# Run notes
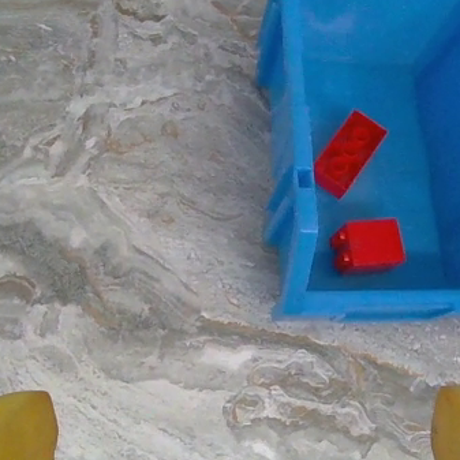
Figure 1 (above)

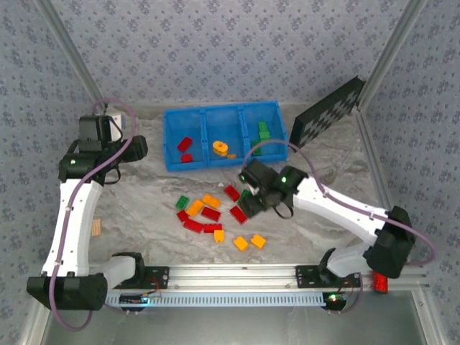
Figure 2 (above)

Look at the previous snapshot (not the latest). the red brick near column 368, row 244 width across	0.048m
